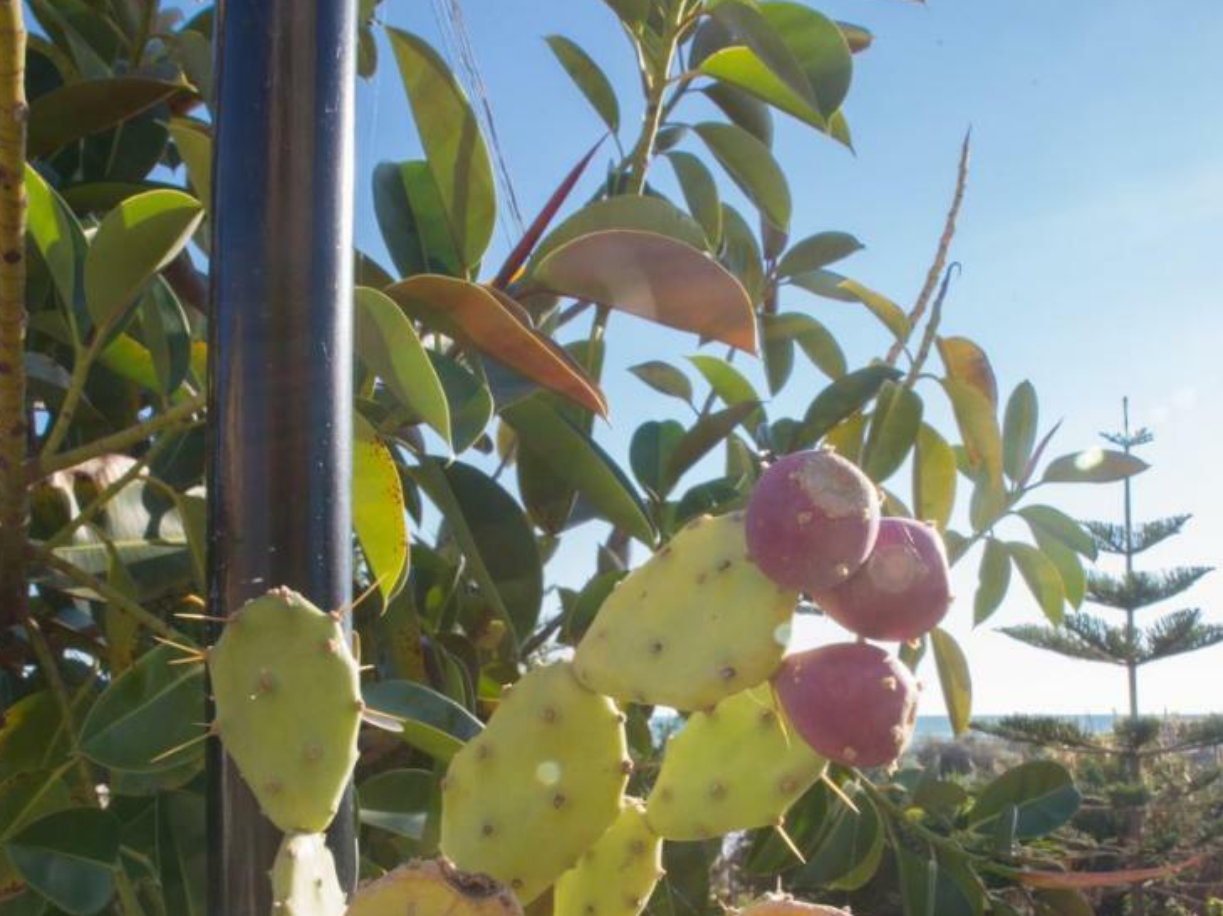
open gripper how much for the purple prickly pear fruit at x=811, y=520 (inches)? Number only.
2.4
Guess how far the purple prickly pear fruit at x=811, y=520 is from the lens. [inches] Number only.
31.1
